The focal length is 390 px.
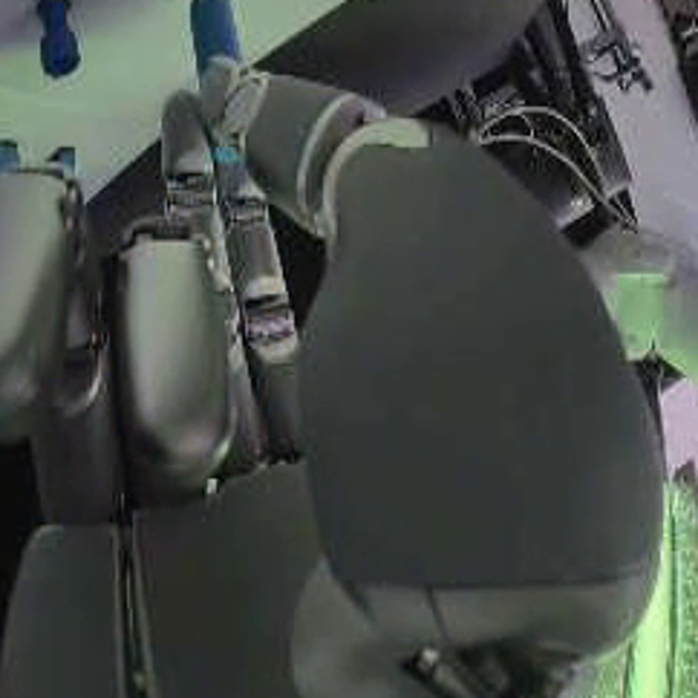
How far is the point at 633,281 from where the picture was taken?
1.229ft

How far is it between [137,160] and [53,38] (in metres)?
0.17

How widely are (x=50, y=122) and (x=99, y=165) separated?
7.6cm

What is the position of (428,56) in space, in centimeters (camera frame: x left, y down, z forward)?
(-8.7, -24.1, 34.9)

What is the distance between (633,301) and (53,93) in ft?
1.74

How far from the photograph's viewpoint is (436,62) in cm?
37.7

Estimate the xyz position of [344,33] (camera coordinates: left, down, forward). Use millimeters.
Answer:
(2, -172, 226)

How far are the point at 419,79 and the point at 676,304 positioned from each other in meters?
0.37

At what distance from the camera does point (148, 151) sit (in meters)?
0.23

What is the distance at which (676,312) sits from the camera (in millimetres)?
354

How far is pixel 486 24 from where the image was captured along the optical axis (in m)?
0.34

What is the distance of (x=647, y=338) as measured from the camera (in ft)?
1.27

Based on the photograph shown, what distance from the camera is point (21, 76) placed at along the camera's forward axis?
0.327 ft

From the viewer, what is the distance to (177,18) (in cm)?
12.6

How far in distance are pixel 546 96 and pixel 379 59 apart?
0.35 meters

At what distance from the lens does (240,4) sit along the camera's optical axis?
5.57 inches

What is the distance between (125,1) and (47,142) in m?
0.09

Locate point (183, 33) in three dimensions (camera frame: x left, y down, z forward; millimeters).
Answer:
(76, -110, 138)
